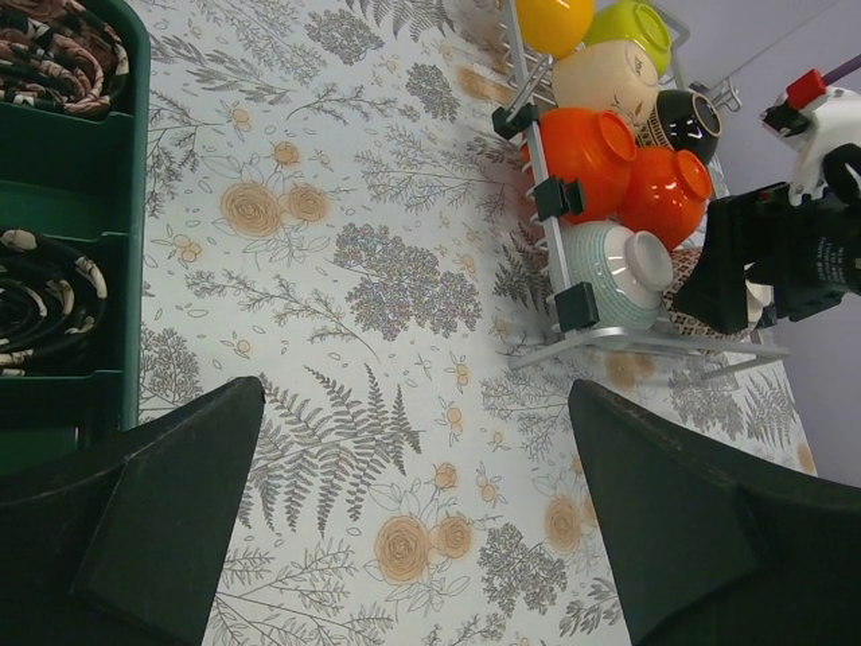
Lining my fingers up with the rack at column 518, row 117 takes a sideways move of 0.082 meters to the right.
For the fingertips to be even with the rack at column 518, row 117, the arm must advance 0.334 meters.
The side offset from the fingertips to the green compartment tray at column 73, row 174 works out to 0.178 meters to the left.
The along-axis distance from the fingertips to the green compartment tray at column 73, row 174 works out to 0.150 meters.
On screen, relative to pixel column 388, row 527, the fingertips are higher.
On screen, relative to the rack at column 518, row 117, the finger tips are lower.
